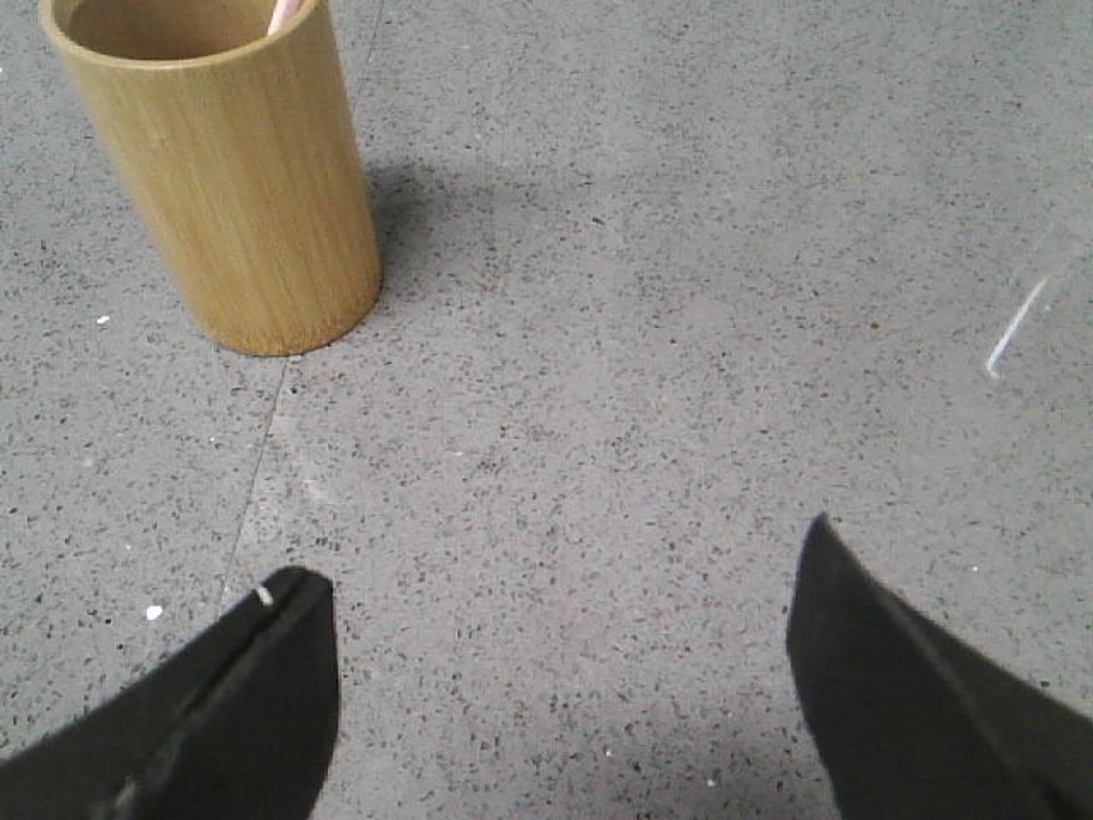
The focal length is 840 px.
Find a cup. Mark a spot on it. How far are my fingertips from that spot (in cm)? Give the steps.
Where the fingertips would meet: pixel (562, 620), depth ≈ 11.7 cm
Cup: pixel (222, 118), depth ≈ 24.6 cm
Forward = object depth - fingertip depth = 24.6 - 11.7 = 12.9 cm
Right of the fingertips ≈ -9.5 cm
Down from the fingertips ≈ -11.1 cm
Total distance = √(forward² + right² + down²) = √(12.9² + (-9.5)² + (-11.1)²) = 19.5 cm
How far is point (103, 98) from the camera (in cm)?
24.2
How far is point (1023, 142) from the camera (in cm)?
41.5
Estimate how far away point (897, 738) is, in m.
0.084
